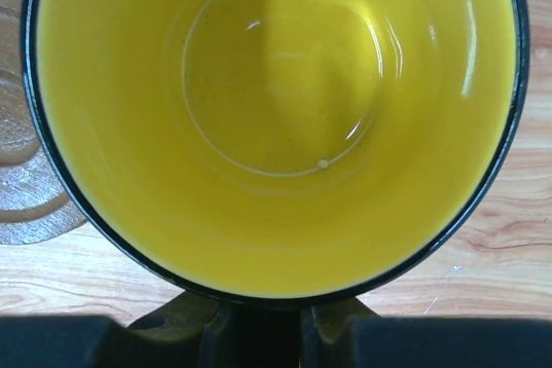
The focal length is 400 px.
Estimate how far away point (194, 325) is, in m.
0.072
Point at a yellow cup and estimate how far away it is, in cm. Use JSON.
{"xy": [279, 124], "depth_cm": 13.5}
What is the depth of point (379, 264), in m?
0.078
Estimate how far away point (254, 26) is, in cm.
13.0
